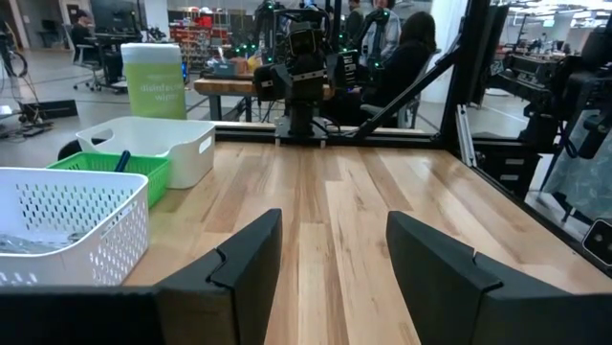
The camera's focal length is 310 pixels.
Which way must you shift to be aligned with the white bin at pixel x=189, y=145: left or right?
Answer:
left
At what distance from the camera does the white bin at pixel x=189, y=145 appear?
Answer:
438 mm
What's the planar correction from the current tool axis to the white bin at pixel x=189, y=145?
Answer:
left: 179 mm / down: 54 mm
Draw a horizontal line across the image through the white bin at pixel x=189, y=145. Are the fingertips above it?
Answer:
no
